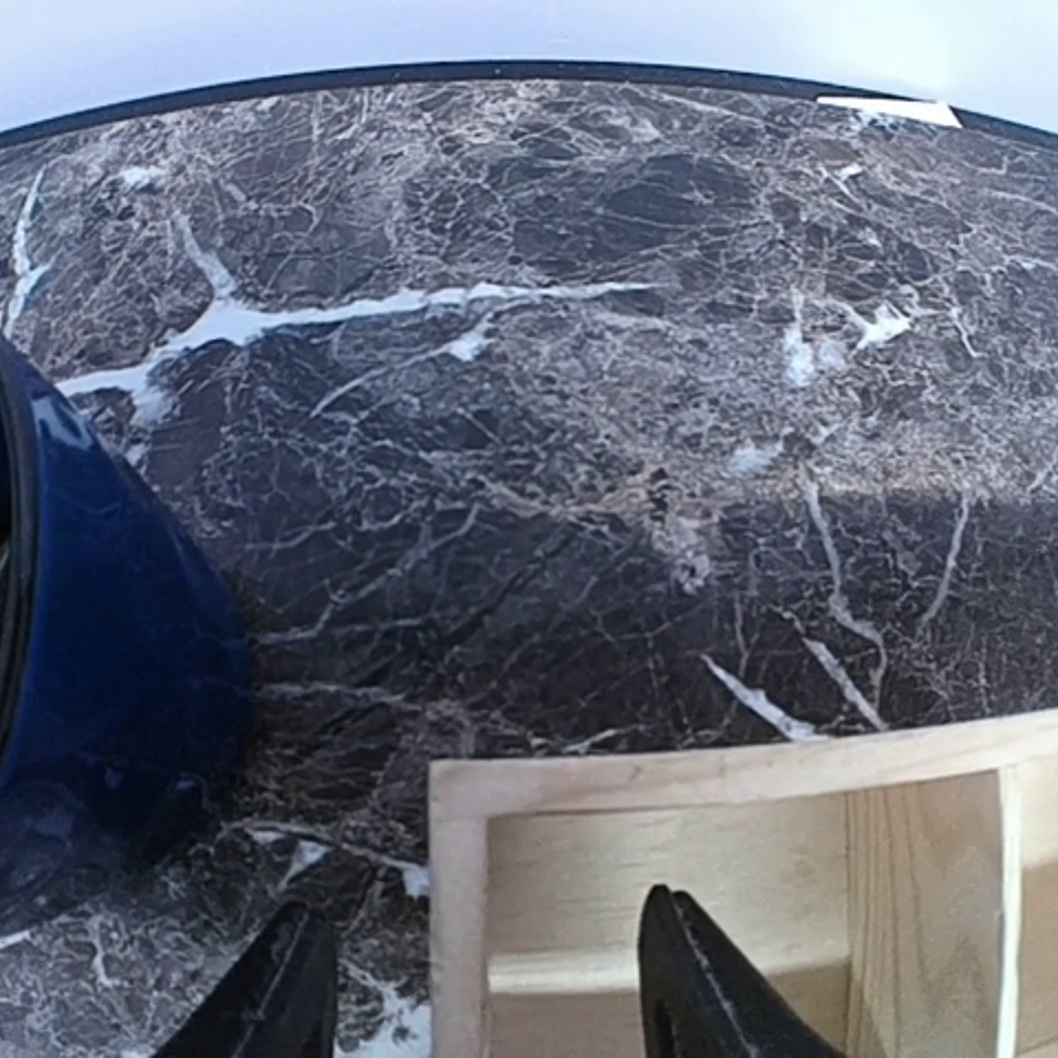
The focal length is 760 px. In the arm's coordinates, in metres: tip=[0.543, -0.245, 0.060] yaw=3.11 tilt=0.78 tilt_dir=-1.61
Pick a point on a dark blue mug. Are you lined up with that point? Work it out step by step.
Dark blue mug: pixel (25, 638)
Where the gripper would land if it went straight down: (487, 926)
Gap right in the picture ≈ -0.041 m
Gap up in the picture ≈ 0.030 m
Picture right, in the arm's axes = (cos(yaw), sin(yaw)) = (cos(3.11), sin(3.11)) = (-1.000, 0.032)
Picture up, in the arm's axes = (-sin(yaw), cos(yaw)) = (-0.032, -1.000)
Move = gap right · picture right + gap up · picture up = -0.041 · (-1.000, 0.032) + 0.030 · (-0.032, -1.000) = (0.040, -0.031) m
Goal = tip + move = (0.543, -0.245) + (0.040, -0.031) = (0.583, -0.276) m
Distance to move = √(0.040² + (-0.031)²) = 0.051 m
Lined up (within 0.02 m)? 0.051 ≥ 0.02, so no
